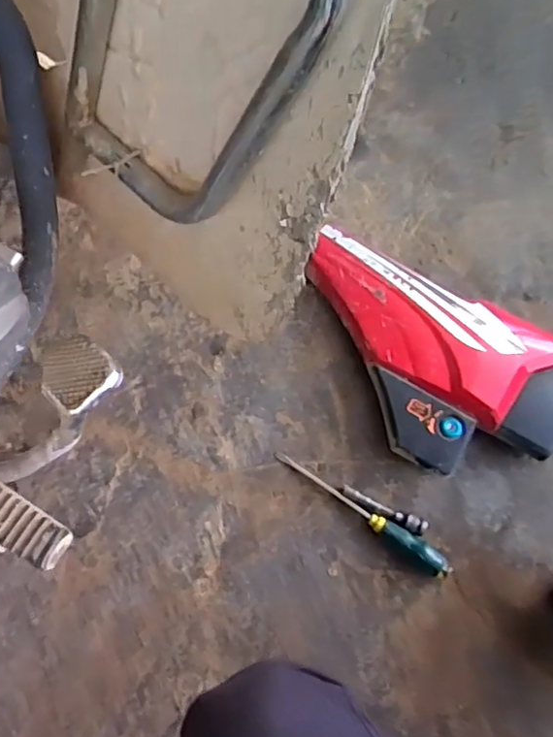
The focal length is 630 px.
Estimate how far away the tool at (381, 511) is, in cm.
79.9
